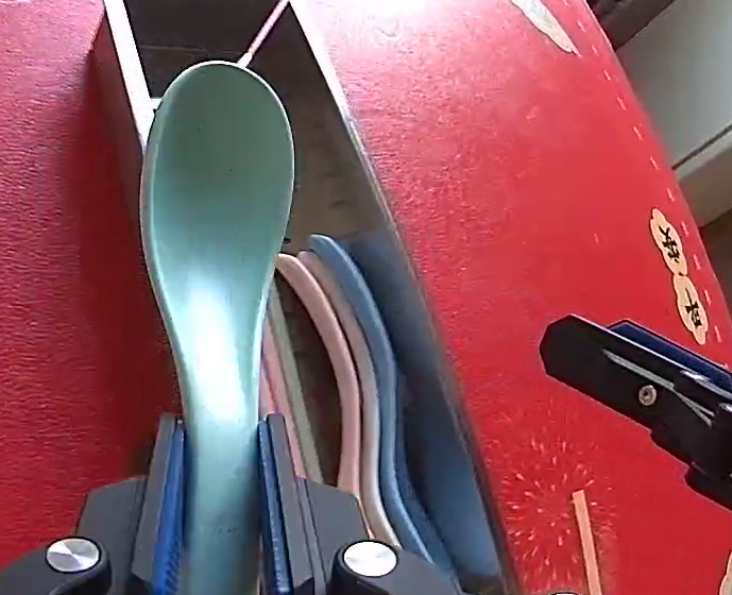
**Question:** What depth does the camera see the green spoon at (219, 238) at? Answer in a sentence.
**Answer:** The range from the camera to the green spoon at (219, 238) is 5.4 inches.

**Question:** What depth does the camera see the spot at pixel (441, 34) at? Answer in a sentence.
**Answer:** The range from the camera to the spot at pixel (441, 34) is 16.4 inches.

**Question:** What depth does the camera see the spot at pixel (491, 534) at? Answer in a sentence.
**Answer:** The range from the camera to the spot at pixel (491, 534) is 8.7 inches.

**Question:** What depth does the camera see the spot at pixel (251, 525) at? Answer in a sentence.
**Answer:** The range from the camera to the spot at pixel (251, 525) is 4.4 inches.

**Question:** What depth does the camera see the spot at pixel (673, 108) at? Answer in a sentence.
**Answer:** The range from the camera to the spot at pixel (673, 108) is 65.7 inches.

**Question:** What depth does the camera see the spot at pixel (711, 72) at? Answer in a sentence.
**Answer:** The range from the camera to the spot at pixel (711, 72) is 61.3 inches.

